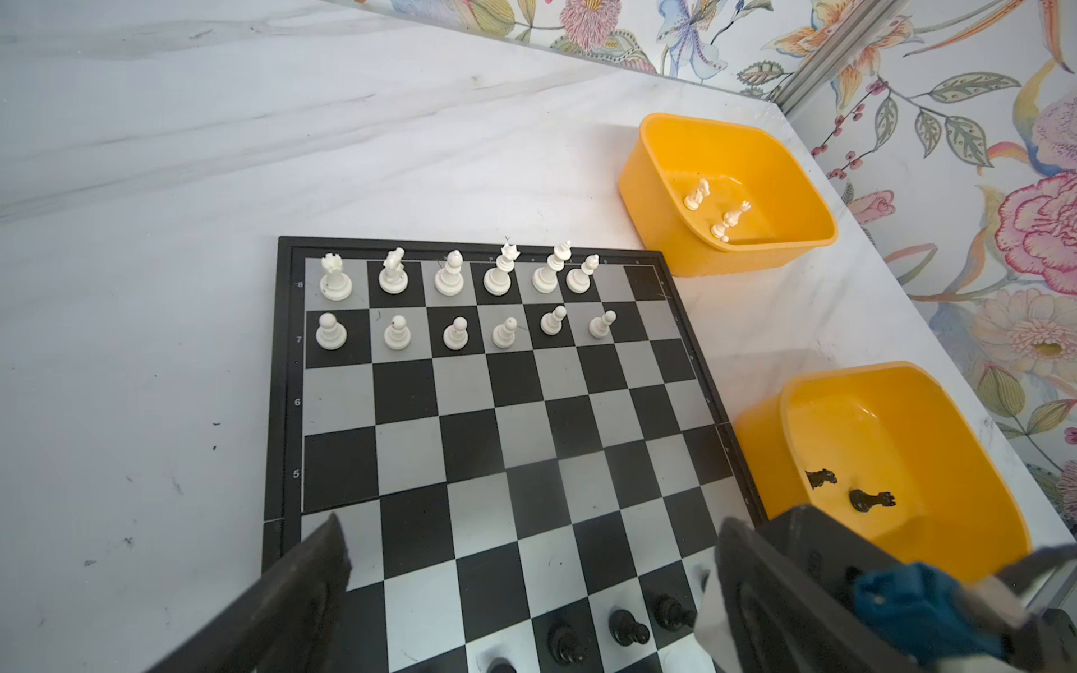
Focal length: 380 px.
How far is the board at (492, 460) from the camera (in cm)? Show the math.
True size ≈ 32.1 cm
Edge pixels: (268, 453), (746, 469)
Size in the image = sqrt((746 - 268)^2 + (469 - 453)^2) = 478 px
Distance = focal length * true size / size in the image = 380 * 32.1 / 478 = 25.5 cm
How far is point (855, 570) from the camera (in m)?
0.099
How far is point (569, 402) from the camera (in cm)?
26.6
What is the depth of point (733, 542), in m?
0.089
